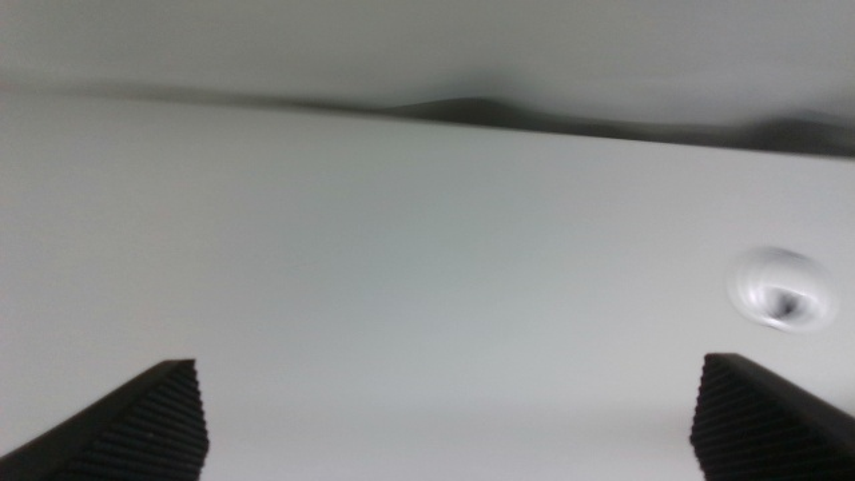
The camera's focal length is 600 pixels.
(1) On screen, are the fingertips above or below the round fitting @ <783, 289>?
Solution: Below.
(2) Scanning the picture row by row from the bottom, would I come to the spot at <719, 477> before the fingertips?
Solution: Yes.
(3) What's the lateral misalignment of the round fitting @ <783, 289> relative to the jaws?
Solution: Right 22.8 cm.
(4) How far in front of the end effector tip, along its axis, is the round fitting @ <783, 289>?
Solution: 26.8 cm.
